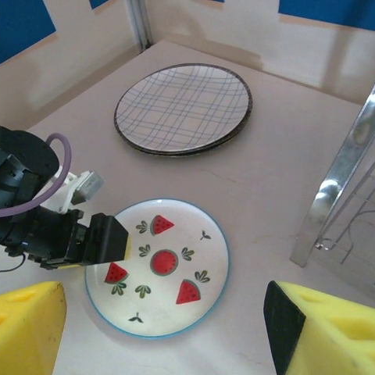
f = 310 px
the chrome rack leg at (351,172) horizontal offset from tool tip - 17.0 centimeters right.
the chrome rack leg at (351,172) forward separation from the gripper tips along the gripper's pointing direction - 18.7 centimeters.
